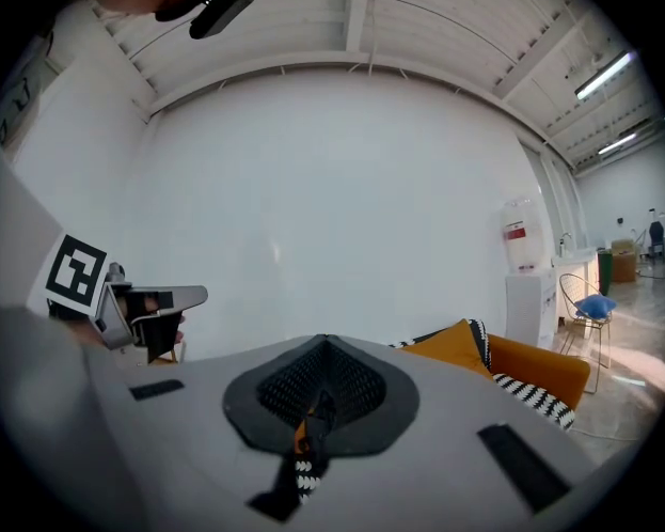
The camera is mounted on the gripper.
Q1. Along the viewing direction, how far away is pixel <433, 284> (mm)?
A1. Estimated at 761 mm.

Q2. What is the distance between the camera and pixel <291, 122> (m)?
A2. Estimated at 0.764 m.

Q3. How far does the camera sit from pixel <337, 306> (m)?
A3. Roughly 0.724 m from the viewpoint.

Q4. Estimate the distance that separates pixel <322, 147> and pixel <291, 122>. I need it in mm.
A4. That's roughly 298 mm.

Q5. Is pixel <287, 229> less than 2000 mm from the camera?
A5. yes

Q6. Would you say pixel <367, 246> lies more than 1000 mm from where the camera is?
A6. no

